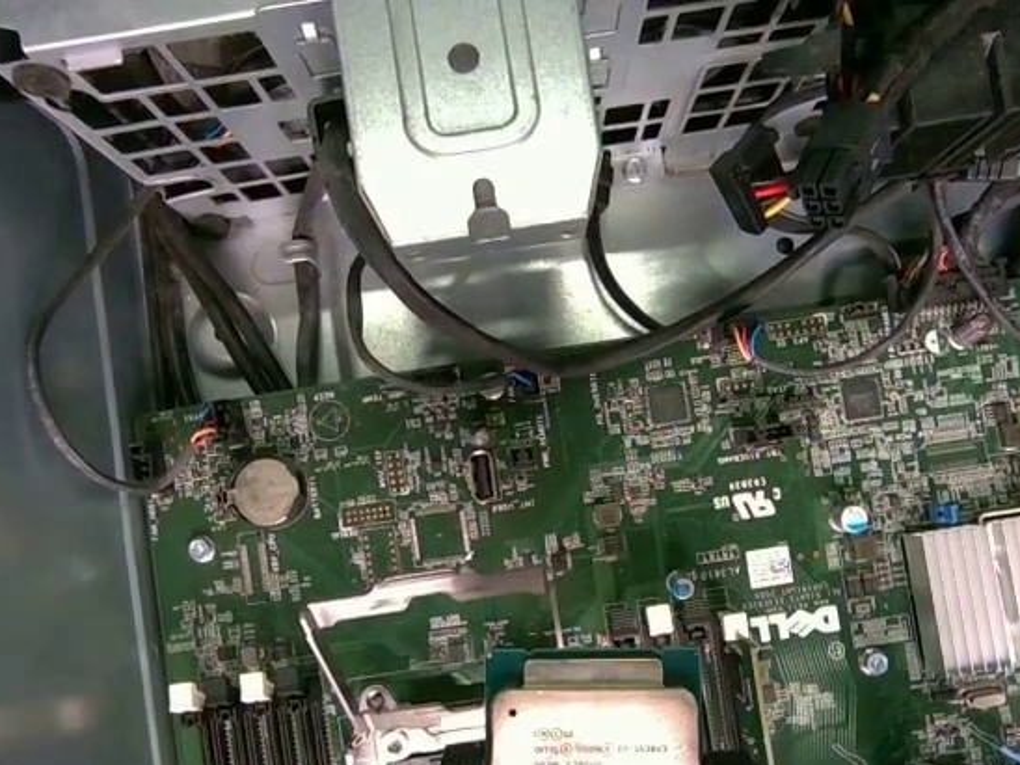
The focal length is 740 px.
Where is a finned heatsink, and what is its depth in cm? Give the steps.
Location: (996, 585)
Edge pixels: (987, 522), (1012, 668)
Size in the image = √((1012 - 987)² + (668 - 522)²) = 148 px
Real size ≈ 4.2 cm
Depth = focal length × real size / size in the image = 740 × 4.2 / 148 = 21.0 cm
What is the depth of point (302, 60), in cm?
16.5
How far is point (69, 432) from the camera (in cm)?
19.8
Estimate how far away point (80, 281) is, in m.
0.20
